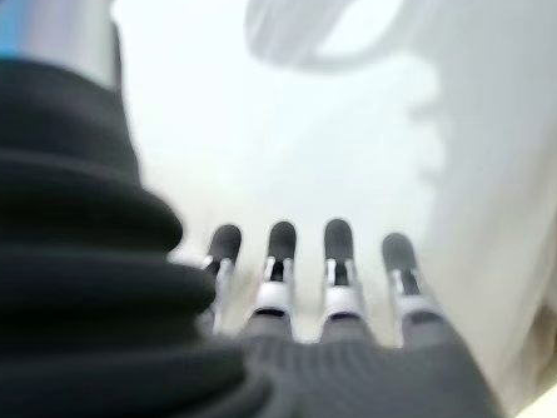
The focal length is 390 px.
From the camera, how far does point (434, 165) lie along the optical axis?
0.256 metres

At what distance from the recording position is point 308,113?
0.308 meters

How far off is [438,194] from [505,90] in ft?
0.269

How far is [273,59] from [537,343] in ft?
1.107

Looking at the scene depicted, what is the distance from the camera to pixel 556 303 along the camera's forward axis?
0.328 meters

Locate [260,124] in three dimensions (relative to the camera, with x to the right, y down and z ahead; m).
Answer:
(-0.016, -0.074, 0.333)

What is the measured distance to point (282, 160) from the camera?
12.47 inches

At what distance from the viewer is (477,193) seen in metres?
0.252

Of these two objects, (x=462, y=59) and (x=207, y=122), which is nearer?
(x=462, y=59)

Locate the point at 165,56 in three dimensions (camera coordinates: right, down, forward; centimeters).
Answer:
(-12.3, -16.7, 42.7)

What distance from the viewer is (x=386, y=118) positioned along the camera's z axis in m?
0.276

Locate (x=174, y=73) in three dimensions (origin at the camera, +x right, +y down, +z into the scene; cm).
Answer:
(-11.0, -14.5, 41.4)

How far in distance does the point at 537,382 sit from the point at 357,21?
0.349 meters

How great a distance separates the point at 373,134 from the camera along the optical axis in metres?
0.277

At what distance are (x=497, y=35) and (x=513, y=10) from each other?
0.76 inches

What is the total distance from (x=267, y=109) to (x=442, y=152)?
0.489 ft

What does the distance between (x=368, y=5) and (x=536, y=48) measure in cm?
12.1

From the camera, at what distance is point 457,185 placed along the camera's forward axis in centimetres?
25.2

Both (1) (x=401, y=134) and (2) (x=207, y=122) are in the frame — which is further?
(2) (x=207, y=122)

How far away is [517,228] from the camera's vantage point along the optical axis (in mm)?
257
